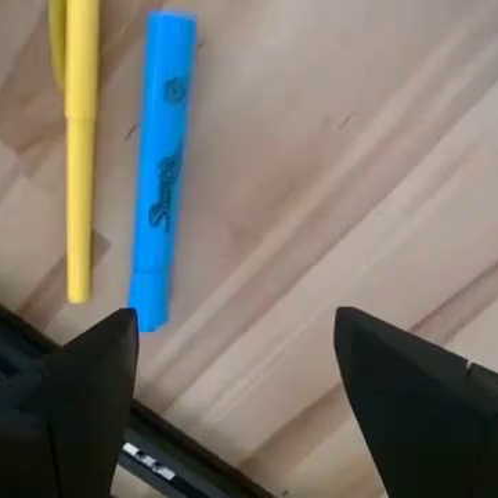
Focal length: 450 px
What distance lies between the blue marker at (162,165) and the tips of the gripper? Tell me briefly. Approximately 7.9 centimetres.
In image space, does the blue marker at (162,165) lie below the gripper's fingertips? No.
